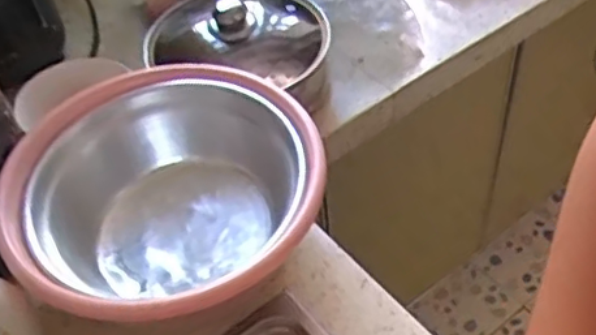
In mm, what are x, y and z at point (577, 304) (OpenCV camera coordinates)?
(153, 75, 400)

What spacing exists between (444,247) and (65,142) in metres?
0.92

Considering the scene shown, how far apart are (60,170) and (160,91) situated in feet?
0.41

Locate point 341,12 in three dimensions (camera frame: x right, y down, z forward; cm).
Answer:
(5.4, -18.8, 90.5)

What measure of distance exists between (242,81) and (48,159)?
0.20 m

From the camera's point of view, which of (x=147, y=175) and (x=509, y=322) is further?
(x=509, y=322)

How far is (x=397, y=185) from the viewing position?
4.240 ft

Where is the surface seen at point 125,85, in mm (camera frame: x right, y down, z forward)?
(-172, -82, 761)

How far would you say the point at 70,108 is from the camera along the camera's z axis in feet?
2.44

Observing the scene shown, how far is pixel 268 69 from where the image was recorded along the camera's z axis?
0.92 m

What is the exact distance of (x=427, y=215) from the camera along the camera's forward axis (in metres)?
1.39

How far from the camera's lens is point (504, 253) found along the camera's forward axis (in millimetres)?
1575

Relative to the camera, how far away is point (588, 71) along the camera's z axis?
4.845 ft

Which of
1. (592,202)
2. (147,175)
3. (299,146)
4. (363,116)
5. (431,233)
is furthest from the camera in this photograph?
(431,233)

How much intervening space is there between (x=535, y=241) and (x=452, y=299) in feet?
0.72

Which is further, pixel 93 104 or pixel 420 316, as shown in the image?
pixel 420 316

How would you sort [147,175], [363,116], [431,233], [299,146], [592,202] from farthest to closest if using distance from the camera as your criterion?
[431,233]
[363,116]
[147,175]
[299,146]
[592,202]

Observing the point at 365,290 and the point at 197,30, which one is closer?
the point at 365,290

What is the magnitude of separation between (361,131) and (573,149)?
0.83 meters

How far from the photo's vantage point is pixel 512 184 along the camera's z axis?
4.903 ft

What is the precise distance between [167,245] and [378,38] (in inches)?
15.03

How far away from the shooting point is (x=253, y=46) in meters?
0.89

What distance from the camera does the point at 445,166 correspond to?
1.34 m
